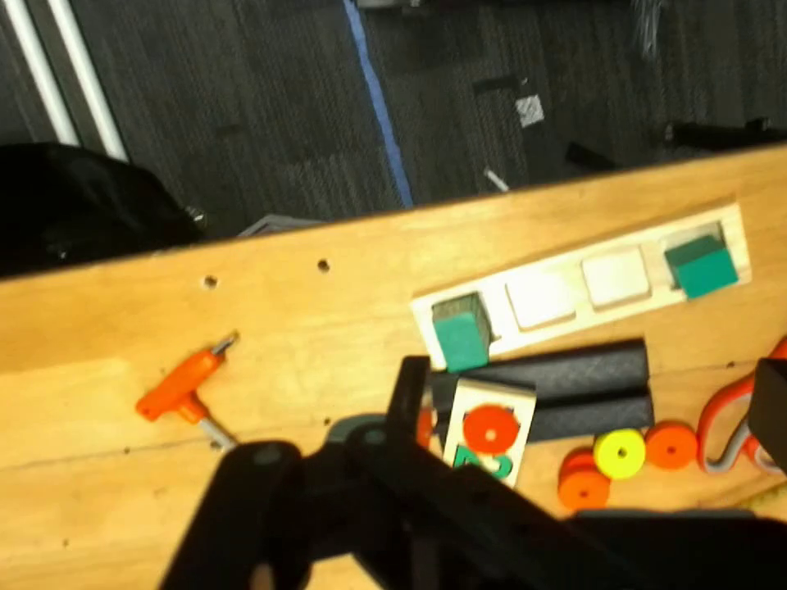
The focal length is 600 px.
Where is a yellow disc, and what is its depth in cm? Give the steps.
Location: (619, 449)
Edges: (595, 461), (645, 448)
Span in the image = √((645 − 595)² + (461 − 448)²) = 52 px
Real span ≈ 3.7 cm
Distance = focal length × real span ÷ span in the image = 600 × 3.7 ÷ 52 = 42.7 cm
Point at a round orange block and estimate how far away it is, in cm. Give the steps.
Location: (670, 437)
Edges: (646, 445), (697, 445)
Span in the image = 697 − 646 = 51 px
Real span ≈ 3.5 cm
Distance = focal length × real span ÷ span in the image = 600 × 3.5 ÷ 51 = 41.2 cm
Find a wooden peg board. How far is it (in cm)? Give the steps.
Location: (604, 281)
Edges: (572, 249), (595, 324)
Span in the image = √((595 − 572)² + (324 − 249)²) = 78 px
Real span ≈ 5.3 cm
Distance = focal length × real span ÷ span in the image = 600 × 5.3 ÷ 78 = 40.8 cm
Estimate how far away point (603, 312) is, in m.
0.393
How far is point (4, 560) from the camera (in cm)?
49.7
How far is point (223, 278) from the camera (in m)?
0.406
